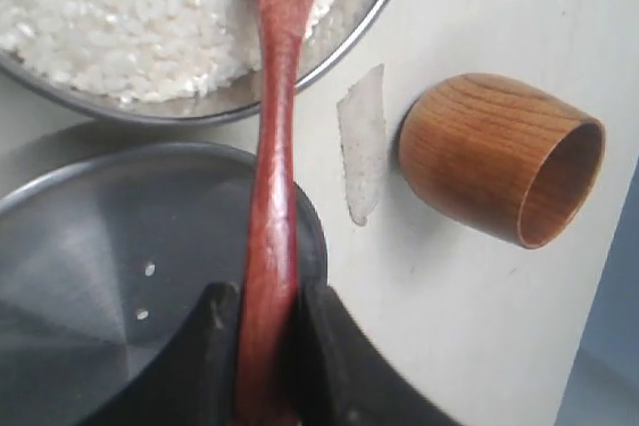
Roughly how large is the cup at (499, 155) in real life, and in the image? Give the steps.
True span: about 9.6 cm
Edges: (410, 111), (585, 198)
Apparent span = sqrt((585 - 410)^2 + (198 - 111)^2) = 195 px
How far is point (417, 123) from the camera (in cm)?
27.8
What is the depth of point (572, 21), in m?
0.35
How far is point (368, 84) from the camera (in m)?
0.27
